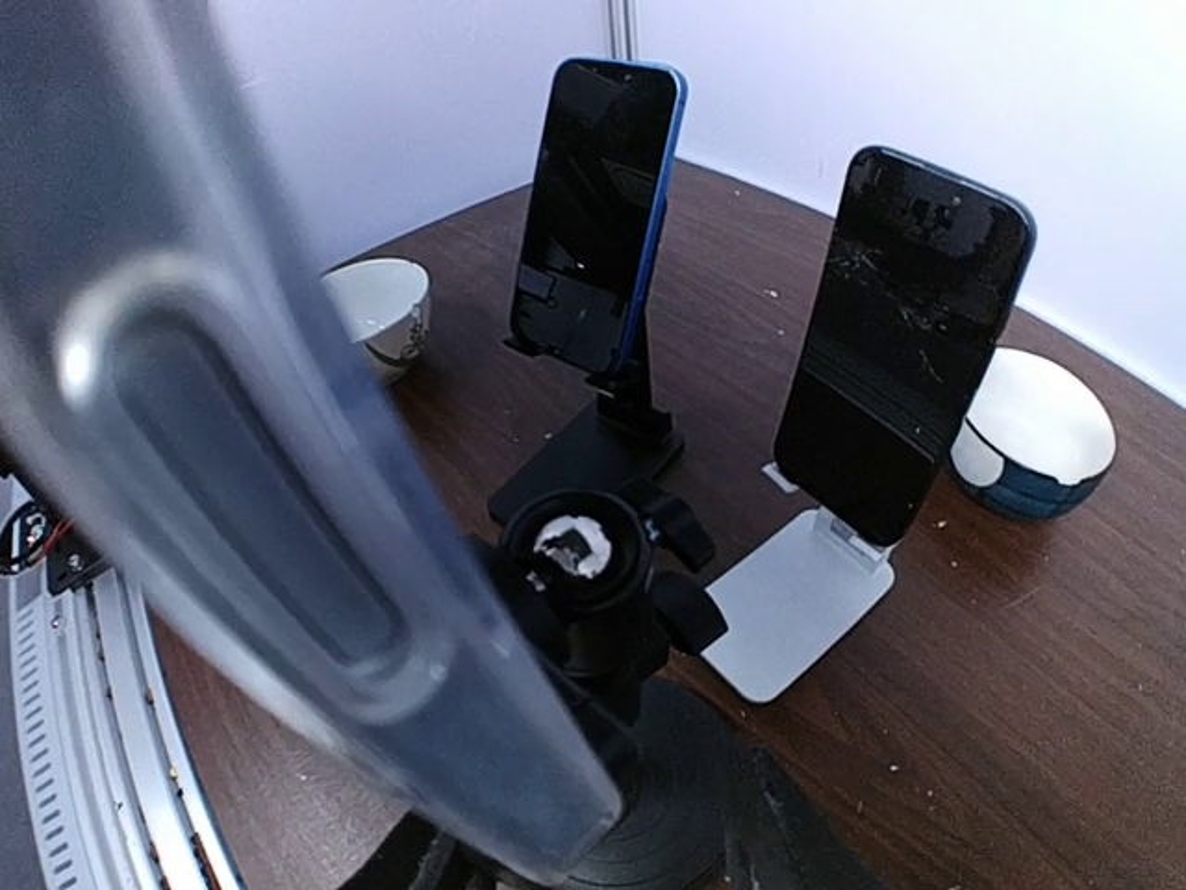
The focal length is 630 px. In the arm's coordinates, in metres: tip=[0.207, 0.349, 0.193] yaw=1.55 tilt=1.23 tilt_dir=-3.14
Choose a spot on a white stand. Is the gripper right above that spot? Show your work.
White stand: pixel (801, 603)
Spot straight below the gripper: (638, 889)
Error right in the picture: about 0.087 m
Error up in the picture: about 0.133 m
Picture right, in the arm's axes = (cos(yaw), sin(yaw)) = (cos(1.55), sin(1.55)) = (0.021, 1.000)
Picture up, in the arm's axes = (-sin(yaw), cos(yaw)) = (-1.000, 0.021)
Move = error right * picture right + error up * picture up = 0.087 * (0.021, 1.000) + 0.133 * (-1.000, 0.021) = (-0.131, 0.090) m
Goal = tip + move = (0.207, 0.349) + (-0.131, 0.090) = (0.076, 0.439) m
Distance to move = sqrt((-0.131)^2 + 0.090^2) = 0.159 m
Lined up (within 0.02 m)? 0.159 >= 0.02, so no
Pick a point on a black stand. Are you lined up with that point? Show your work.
Black stand: pixel (590, 453)
Spot straight below the gripper: (638, 889)
Error right in the picture: about -0.021 m
Error up in the picture: about 0.245 m
Picture right, in the arm's axes = (cos(yaw), sin(yaw)) = (cos(1.55), sin(1.55)) = (0.021, 1.000)
Picture up, in the arm's axes = (-sin(yaw), cos(yaw)) = (-1.000, 0.021)
Move = error right * picture right + error up * picture up = -0.021 * (0.021, 1.000) + 0.245 * (-1.000, 0.021) = (-0.245, -0.016) m
Goal = tip + move = (0.207, 0.349) + (-0.245, -0.016) = (-0.038, 0.333) m
Distance to move = sqrt((-0.245)^2 + (-0.016)^2) = 0.246 m
Lined up (within 0.02 m)? 0.246 >= 0.02, so no
